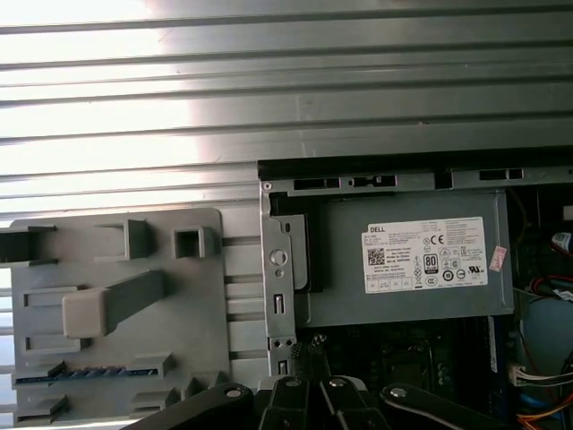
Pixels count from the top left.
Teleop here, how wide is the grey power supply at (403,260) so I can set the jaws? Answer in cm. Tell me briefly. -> The grey power supply at (403,260) measures 7.7 centimetres across.
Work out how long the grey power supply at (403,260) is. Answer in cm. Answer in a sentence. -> The object referred to as the grey power supply at (403,260) is roughly 12.4 centimetres long.
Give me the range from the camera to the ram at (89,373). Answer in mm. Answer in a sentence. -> Looking through the camera, the ram at (89,373) is about 350 millimetres away.
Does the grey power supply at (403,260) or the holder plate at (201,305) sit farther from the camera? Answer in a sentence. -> Between the holder plate at (201,305) and the grey power supply at (403,260), the one that lies farther from the camera is the holder plate.
